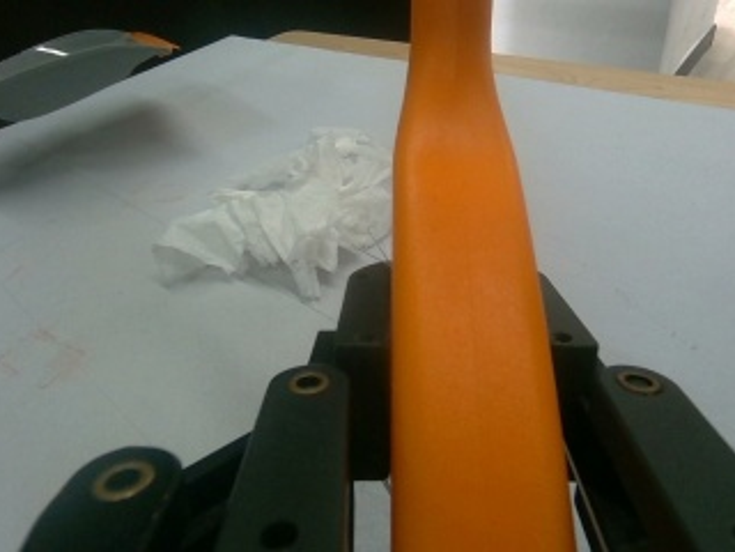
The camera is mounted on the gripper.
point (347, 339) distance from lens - 3 inches
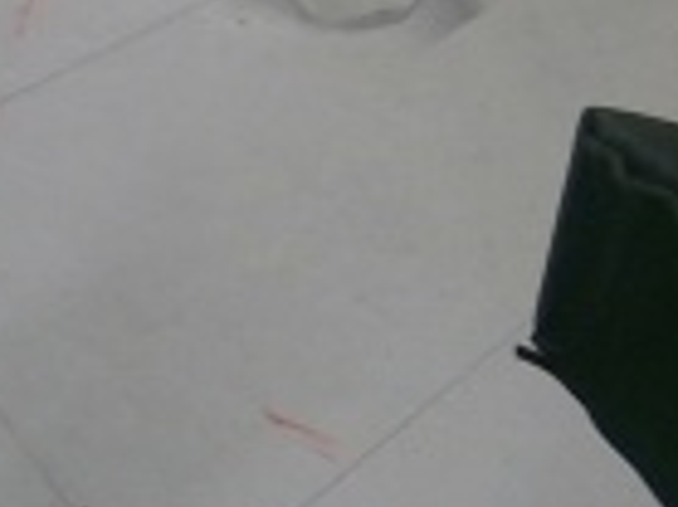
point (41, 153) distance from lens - 7 inches
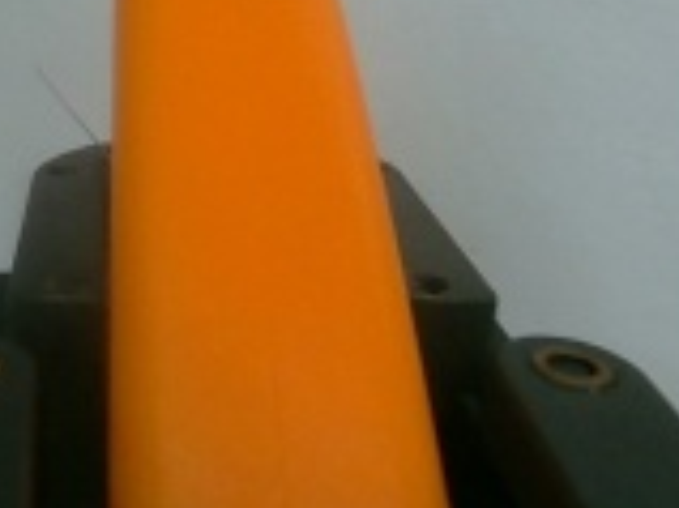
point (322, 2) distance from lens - 4 inches
